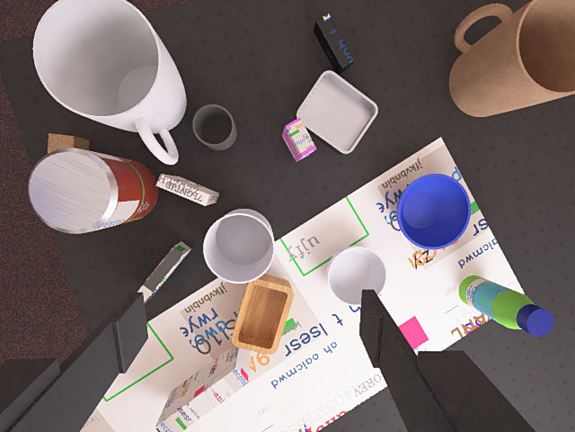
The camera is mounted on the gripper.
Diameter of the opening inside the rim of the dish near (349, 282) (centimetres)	7 centimeters
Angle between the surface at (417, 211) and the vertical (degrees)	90 deg
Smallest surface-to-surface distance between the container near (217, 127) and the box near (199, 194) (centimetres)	5 centimeters
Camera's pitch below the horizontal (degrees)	83 deg
